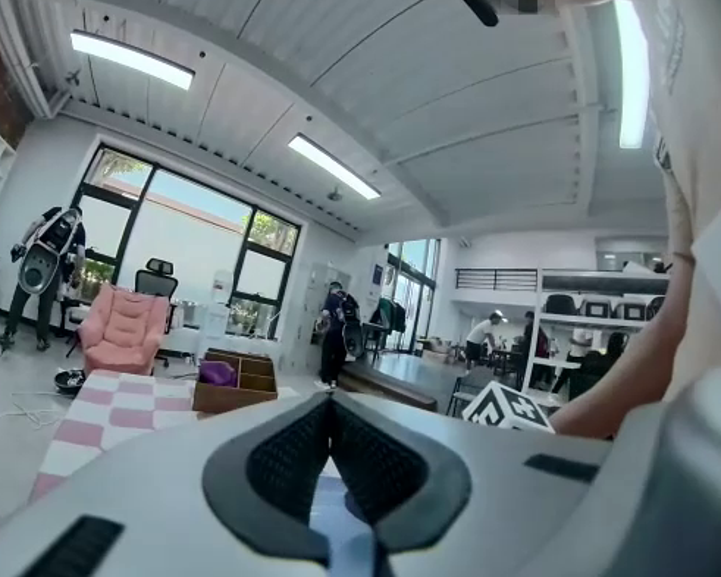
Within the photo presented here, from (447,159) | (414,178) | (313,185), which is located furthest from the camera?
(313,185)

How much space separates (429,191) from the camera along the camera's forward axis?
9.564 ft

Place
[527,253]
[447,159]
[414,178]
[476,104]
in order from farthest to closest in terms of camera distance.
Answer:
[527,253], [414,178], [447,159], [476,104]

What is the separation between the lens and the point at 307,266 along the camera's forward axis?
3.48 meters

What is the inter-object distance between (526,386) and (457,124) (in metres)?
2.55

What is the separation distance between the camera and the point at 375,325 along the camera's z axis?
4.89 m

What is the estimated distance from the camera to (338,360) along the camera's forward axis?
3503mm

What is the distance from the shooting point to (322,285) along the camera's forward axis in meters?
3.63

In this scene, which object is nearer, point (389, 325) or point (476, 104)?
point (476, 104)

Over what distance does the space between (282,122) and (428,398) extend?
12.468 feet

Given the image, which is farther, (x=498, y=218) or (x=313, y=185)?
(x=313, y=185)

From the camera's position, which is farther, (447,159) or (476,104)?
(447,159)

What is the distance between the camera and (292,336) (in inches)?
131.03

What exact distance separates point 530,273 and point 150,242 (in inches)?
308.20

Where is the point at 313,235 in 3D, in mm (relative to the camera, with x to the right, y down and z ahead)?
(-866, -995, 4003)

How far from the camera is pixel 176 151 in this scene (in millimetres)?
2109

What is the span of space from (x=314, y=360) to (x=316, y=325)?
623 mm

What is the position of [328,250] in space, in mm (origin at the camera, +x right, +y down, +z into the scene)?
(-624, -752, 4260)

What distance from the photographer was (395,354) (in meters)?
5.81

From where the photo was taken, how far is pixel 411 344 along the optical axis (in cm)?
601.4

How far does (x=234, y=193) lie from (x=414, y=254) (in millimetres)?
4237

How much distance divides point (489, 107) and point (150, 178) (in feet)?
13.61

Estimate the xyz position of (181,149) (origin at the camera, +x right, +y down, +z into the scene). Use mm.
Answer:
(-2403, -1955, 2146)
